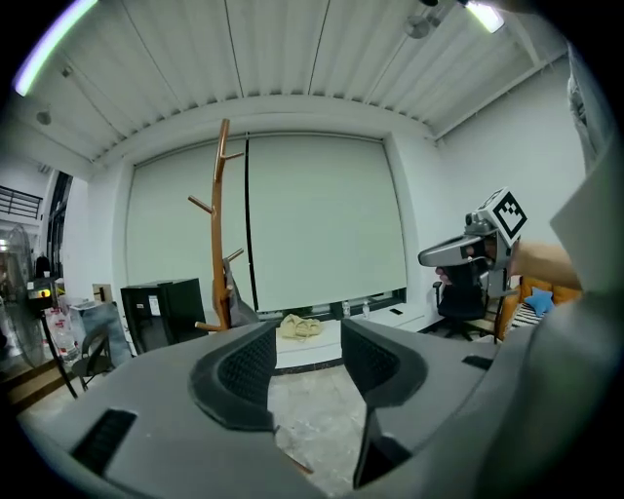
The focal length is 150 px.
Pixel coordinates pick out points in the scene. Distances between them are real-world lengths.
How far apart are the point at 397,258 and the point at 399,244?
17.5cm

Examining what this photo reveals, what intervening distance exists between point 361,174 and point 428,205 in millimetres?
900

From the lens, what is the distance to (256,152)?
140.6 cm

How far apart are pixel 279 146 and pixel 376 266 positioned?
1.723 meters

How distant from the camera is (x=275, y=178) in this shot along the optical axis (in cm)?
141.9

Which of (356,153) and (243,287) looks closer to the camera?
(243,287)

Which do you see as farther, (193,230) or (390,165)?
(390,165)

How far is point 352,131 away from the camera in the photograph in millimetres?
1509

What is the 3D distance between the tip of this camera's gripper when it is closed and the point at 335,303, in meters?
1.500

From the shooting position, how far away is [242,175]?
138.1cm

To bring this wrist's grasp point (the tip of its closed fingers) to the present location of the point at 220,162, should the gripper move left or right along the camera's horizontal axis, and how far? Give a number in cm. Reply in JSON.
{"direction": "left", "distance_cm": 28.6}

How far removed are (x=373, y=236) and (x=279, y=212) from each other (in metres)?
1.031

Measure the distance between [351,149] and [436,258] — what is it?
6.100 ft

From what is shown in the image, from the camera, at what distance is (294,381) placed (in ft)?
3.240

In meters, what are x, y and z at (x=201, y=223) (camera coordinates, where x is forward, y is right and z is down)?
(1.305, -1.127, -0.256)

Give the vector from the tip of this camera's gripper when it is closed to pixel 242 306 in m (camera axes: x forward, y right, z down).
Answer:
(0.384, -0.260, 0.162)

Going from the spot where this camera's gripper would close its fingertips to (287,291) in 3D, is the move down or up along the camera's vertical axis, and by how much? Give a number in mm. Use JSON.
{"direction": "down", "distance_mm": 370}

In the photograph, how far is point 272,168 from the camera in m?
1.421

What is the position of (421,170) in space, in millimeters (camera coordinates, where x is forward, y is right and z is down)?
(1484, 1416, -1004)

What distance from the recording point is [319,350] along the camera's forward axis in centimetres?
112.6

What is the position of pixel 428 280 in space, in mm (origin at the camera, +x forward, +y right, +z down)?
(1388, 1334, 361)

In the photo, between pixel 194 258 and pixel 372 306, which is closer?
pixel 194 258

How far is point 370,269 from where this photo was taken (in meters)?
1.508

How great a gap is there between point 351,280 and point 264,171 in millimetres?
1464

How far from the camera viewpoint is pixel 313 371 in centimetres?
108.2
